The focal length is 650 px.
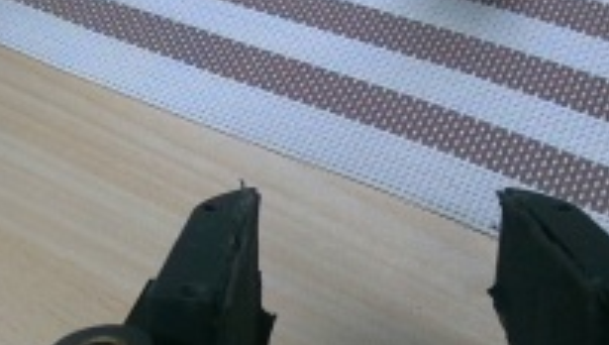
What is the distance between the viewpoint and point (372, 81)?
0.518ft

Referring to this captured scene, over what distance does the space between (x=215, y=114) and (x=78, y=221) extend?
0.041 meters

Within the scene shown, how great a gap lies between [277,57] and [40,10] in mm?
73

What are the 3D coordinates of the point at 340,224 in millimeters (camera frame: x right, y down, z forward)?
(8, 11, 140)

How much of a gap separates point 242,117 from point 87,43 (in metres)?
0.052

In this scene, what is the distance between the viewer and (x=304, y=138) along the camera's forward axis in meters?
0.152

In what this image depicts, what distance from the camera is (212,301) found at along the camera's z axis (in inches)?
2.73

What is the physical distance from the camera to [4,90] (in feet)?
0.566

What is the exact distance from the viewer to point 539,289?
8.4 cm

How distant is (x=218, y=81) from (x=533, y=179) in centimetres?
8.0

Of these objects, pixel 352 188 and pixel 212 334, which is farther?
pixel 352 188

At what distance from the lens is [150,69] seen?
0.169m

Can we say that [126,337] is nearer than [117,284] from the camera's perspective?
Yes

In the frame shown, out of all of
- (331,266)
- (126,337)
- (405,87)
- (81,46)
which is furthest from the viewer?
(81,46)

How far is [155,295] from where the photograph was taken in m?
0.070

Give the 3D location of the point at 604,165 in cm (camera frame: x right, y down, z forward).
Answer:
(6.5, -0.2, 13.8)

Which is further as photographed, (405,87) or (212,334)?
(405,87)

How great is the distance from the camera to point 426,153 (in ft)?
0.478

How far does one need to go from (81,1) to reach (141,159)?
59 mm

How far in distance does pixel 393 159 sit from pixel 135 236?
2.39 inches

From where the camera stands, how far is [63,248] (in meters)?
0.146

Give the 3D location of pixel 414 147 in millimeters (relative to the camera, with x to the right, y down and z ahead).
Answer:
(25, -6, 147)

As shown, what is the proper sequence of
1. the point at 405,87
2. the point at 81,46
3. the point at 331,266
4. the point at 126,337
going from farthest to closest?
the point at 81,46
the point at 405,87
the point at 331,266
the point at 126,337
